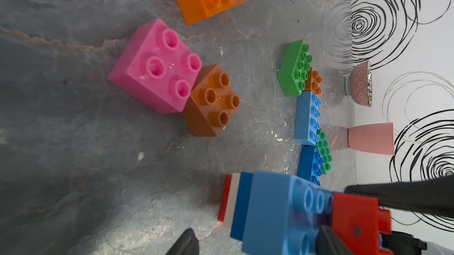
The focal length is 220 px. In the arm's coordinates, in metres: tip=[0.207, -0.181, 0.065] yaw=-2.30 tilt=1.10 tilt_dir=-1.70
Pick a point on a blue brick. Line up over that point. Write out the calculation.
Blue brick: pixel (291, 206)
Going straight down, the gripper lands at: (255, 233)
Offset right in the picture ≈ 0.004 m
Offset up in the picture ≈ 0.012 m
Picture right, in the arm's axes = (cos(yaw), sin(yaw)) = (cos(-2.30), sin(-2.30)) = (-0.666, -0.746)
Picture up, in the arm's axes = (-sin(yaw), cos(yaw)) = (0.746, -0.666)
Move = offset right × picture right + offset up × picture up = 0.004 × (-0.666, -0.746) + 0.012 × (0.746, -0.666) = (0.006, -0.011) m
Target = tip + move = (0.207, -0.181) + (0.006, -0.011) = (0.213, -0.192) m
Length of the move = √(0.006² + (-0.011)²) = 0.013 m
Already lined up (within 0.02 m)? 0.013 < 0.02, so yes
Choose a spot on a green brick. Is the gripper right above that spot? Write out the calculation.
Green brick: pixel (297, 59)
Going straight down, the gripper lands at: (255, 233)
Offset right in the picture ≈ 0.155 m
Offset up in the picture ≈ 0.116 m
Picture right, in the arm's axes = (cos(yaw), sin(yaw)) = (cos(-2.30), sin(-2.30)) = (-0.666, -0.746)
Picture up, in the arm's axes = (-sin(yaw), cos(yaw)) = (0.746, -0.666)
Move = offset right × picture right + offset up × picture up = 0.155 × (-0.666, -0.746) + 0.116 × (0.746, -0.666) = (-0.017, -0.193) m
Target = tip + move = (0.207, -0.181) + (-0.017, -0.193) = (0.190, -0.374) m
Length of the move = √((-0.017)² + (-0.193)²) = 0.194 m
Lined up (within 0.02 m)? 0.194 ≥ 0.02, so no
